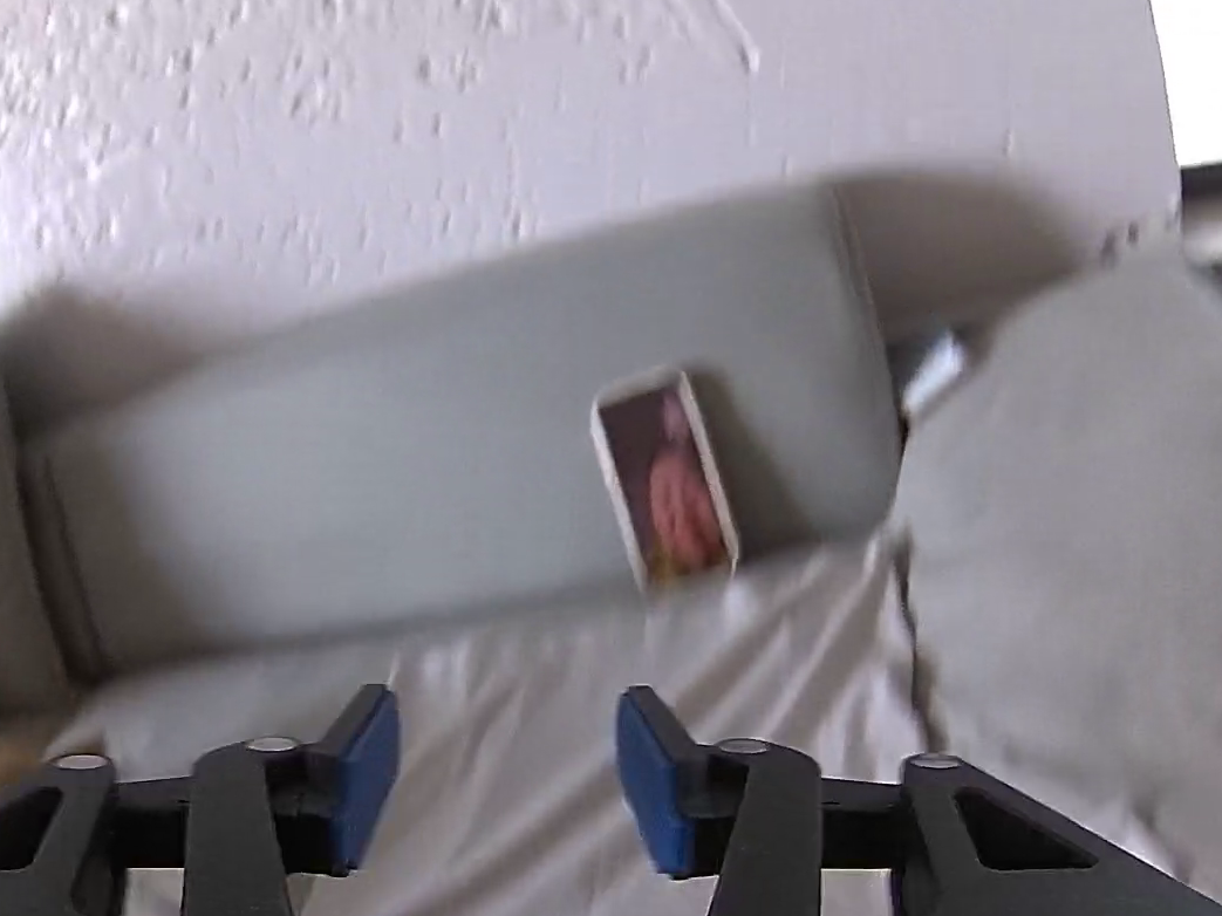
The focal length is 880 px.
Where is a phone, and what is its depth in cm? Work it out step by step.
Pixel: (648, 424)
Edge pixels: (633, 379), (692, 576)
Apparent size = √((692 - 633)² + (576 - 379)²) = 206 px
True size ≈ 14.9 cm
Depth = focal length · true size / apparent size = 880 · 14.9 / 206 = 63.7 cm
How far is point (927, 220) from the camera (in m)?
0.611
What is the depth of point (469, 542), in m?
0.736
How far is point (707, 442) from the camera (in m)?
0.604
